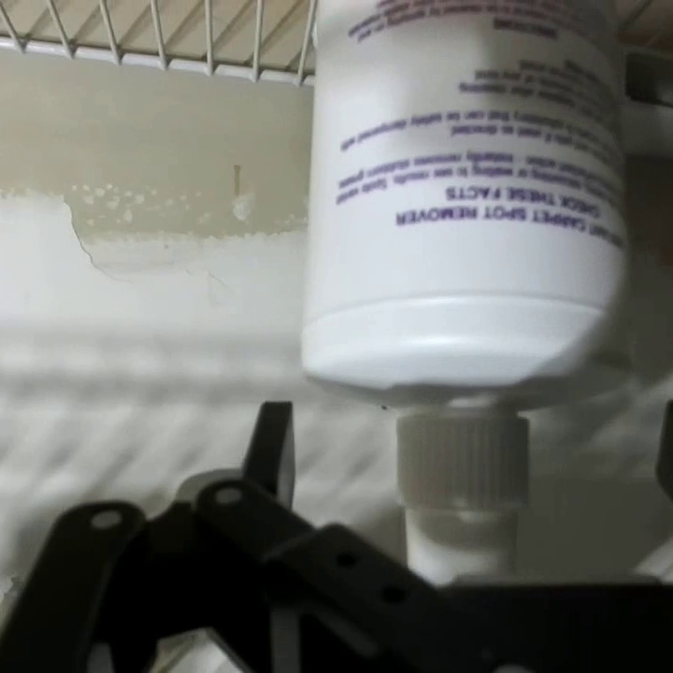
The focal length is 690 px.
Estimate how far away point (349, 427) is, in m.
0.40
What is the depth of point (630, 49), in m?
0.35
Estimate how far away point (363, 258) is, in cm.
14.7
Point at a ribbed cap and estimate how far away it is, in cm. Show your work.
Pixel: (462, 447)
Endpoints: (397, 460), (528, 460)
Apparent span = 528 - 397 = 131 px
Actual span ~ 3.0 cm
Depth = focal length * actual span / apparent span = 690 * 3.0 / 131 = 15.8 cm
